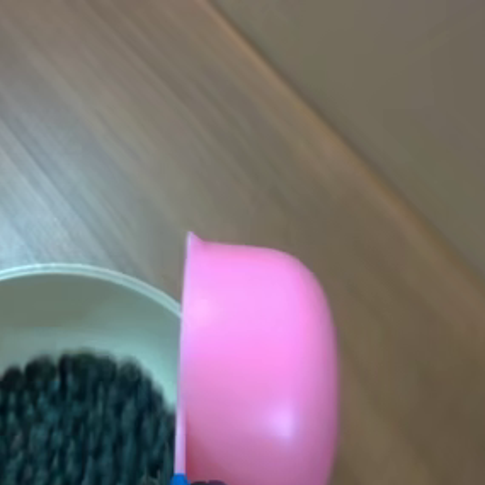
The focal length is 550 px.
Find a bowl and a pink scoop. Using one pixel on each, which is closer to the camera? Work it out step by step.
Bowl: at (33, 312), depth ~ 27.8 cm
Pink scoop: at (256, 337), depth ~ 12.3 cm
Compare the depths: 12.3 < 27.8
Answer: pink scoop
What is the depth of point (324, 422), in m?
0.122
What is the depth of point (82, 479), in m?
0.264
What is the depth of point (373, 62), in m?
0.418
